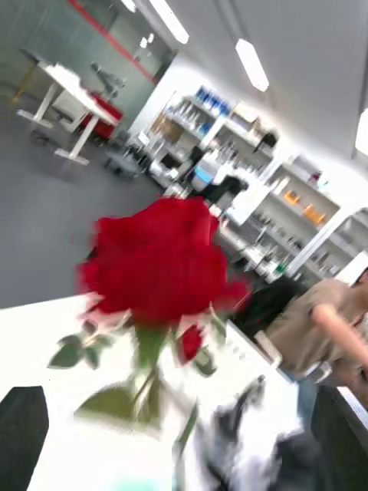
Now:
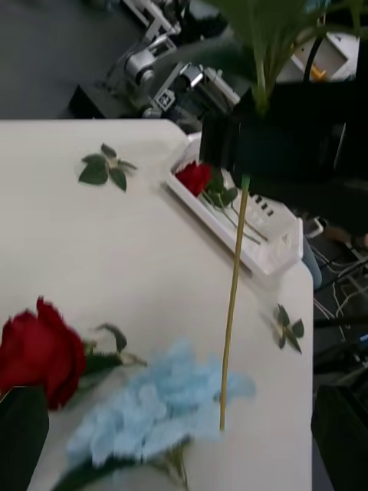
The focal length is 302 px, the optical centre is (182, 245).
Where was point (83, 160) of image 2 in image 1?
[59, 342]
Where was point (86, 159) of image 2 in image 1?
[62, 340]
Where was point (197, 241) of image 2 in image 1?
[172, 423]
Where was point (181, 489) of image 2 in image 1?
out of view
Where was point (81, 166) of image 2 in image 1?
[55, 349]
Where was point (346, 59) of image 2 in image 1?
[339, 206]
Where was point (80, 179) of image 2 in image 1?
[50, 365]
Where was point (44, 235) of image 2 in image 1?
out of view
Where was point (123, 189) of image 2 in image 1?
[95, 369]
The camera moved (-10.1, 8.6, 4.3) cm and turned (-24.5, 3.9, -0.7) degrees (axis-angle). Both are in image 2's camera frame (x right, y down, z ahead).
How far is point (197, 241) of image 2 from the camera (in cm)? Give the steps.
Same point in image 1: (172, 423)
Lens distortion: small
With the camera's turn undone = (172, 423) rotated by (24.5, -3.9, 0.7) degrees = (153, 277)
Shift in x = 153 - 197 = -44 px
Pixels from centre = 153 - 182 = -29 px
Depth = (focal length * move right - pixels from centre * move ahead) / shift = (302 * (-10.1) - (-29) * 4.3) / (-44) = (-3050.2 - (-124.7)) / (-44) = -2925.5 / (-44) = 66.5 cm
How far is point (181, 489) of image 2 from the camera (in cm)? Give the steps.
Same point in image 1: out of view, so can't triangulate
Depth ≈ 31.0 cm
